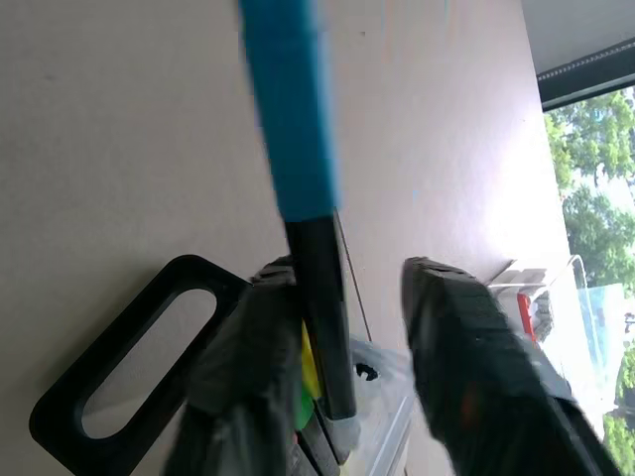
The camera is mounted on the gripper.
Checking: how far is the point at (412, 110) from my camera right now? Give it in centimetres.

30.0 cm

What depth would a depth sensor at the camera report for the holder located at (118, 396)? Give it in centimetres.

13.7 cm

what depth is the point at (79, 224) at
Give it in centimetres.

14.3 cm

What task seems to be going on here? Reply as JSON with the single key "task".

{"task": "putting a blue and black stick into a clear container"}

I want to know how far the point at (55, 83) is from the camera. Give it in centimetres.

14.3 cm

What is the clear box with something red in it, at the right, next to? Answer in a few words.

The window

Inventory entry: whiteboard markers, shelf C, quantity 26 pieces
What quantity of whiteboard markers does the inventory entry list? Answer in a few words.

26 pieces

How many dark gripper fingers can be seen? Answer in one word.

Two

